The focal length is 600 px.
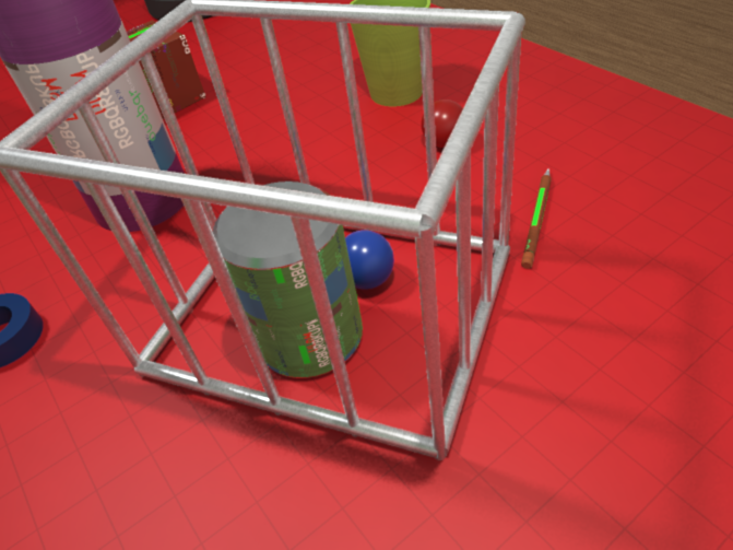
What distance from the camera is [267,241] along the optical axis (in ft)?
1.089

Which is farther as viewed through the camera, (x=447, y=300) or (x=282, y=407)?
(x=447, y=300)

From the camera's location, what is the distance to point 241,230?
1.119 feet

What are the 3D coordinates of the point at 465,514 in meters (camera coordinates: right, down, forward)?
(0.054, 0.129, 0.325)

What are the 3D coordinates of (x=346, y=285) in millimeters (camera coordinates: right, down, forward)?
(-12, 7, 368)

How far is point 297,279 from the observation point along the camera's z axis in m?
0.332

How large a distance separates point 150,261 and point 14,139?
8.34 inches

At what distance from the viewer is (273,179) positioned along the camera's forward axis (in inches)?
22.01

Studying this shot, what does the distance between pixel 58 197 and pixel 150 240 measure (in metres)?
0.241

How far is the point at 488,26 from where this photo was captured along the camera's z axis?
33.2cm

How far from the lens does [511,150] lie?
0.386 meters

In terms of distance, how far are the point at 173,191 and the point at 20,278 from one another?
1.065ft

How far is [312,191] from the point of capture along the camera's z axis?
35.8cm

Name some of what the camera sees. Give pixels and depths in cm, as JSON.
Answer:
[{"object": "ball", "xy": [369, 258], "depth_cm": 41.9}, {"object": "pen", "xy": [536, 221], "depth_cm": 46.5}, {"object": "can", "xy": [285, 288], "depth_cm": 33.4}]

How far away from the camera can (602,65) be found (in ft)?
7.830

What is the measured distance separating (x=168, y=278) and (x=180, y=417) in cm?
9.7

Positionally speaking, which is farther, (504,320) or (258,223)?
(504,320)

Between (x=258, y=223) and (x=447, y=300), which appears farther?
(x=447, y=300)
